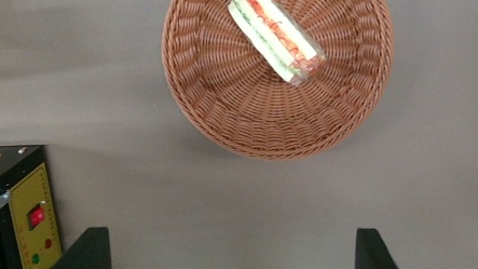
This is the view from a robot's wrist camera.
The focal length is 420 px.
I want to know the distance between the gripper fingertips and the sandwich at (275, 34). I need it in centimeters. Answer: About 34.3 cm straight-line.
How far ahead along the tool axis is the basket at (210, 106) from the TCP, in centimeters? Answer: Around 41.8 cm forward.
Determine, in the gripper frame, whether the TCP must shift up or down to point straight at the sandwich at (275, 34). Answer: The gripper should go up.
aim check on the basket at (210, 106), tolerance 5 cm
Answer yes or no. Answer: No.
